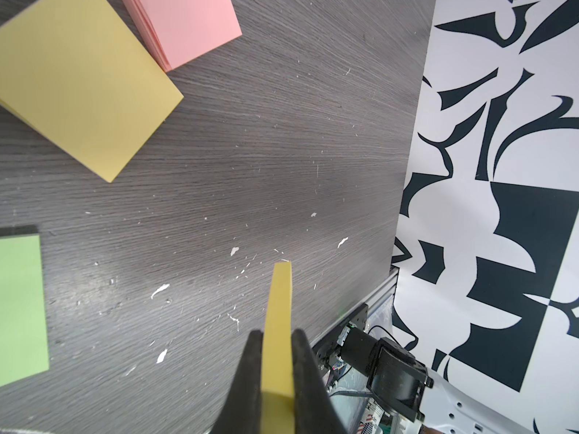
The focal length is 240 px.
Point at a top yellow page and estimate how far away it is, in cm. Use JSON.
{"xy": [62, 65], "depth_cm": 12.6}
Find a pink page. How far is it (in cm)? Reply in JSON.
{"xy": [193, 22], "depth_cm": 16.6}
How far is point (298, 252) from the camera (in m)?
0.330
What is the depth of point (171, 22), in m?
0.154
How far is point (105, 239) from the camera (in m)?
0.165
